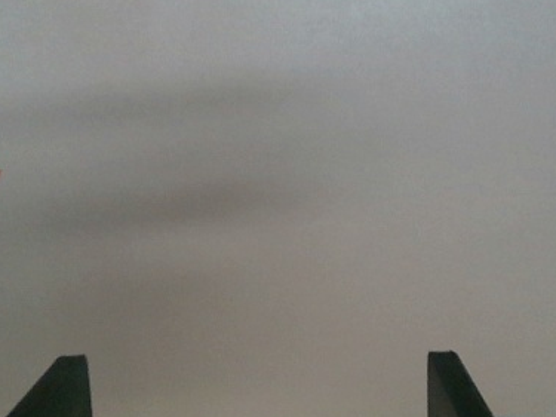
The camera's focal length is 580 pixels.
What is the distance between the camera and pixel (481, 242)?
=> 61.0 cm
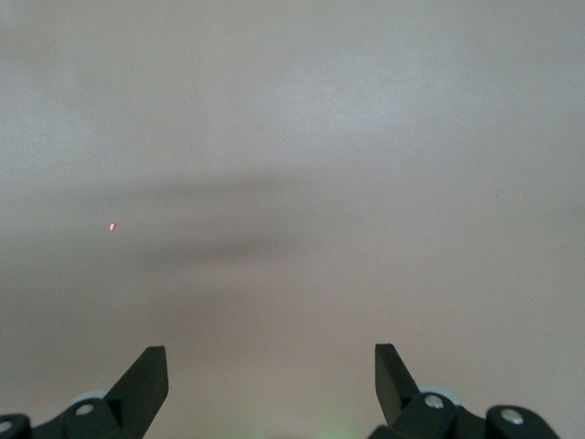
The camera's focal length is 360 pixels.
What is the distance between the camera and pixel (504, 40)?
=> 53.2 cm
